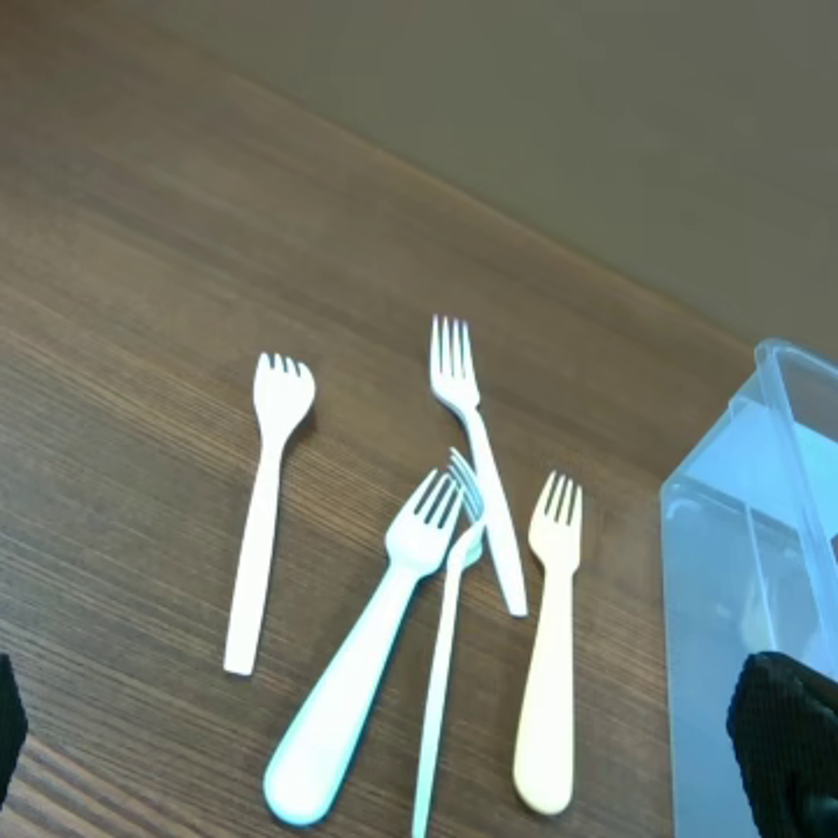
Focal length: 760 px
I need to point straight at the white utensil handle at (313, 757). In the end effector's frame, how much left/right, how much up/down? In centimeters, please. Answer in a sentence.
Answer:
To center the white utensil handle at (313, 757) on the tool axis, the gripper moves 2.1 centimeters to the left and 12.3 centimeters down.
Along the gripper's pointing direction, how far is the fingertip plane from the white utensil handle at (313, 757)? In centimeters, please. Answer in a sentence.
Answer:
Moving straight along its axis, the tool tip reaches the level of the white utensil handle at (313, 757) after 9.2 centimeters.
